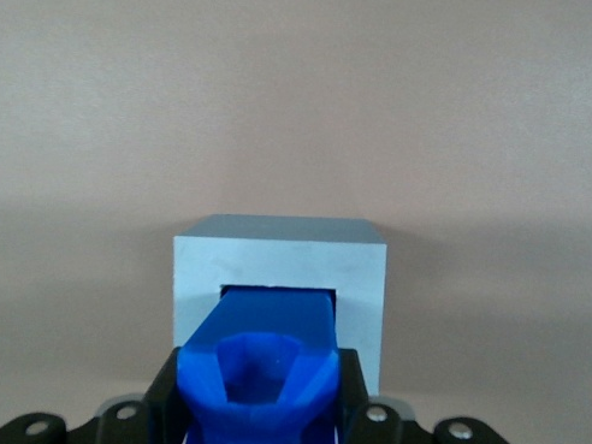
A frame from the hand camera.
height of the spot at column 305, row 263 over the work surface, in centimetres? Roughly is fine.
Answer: 8
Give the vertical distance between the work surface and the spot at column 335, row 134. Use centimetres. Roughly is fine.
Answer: 0
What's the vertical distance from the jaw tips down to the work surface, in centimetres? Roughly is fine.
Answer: 12
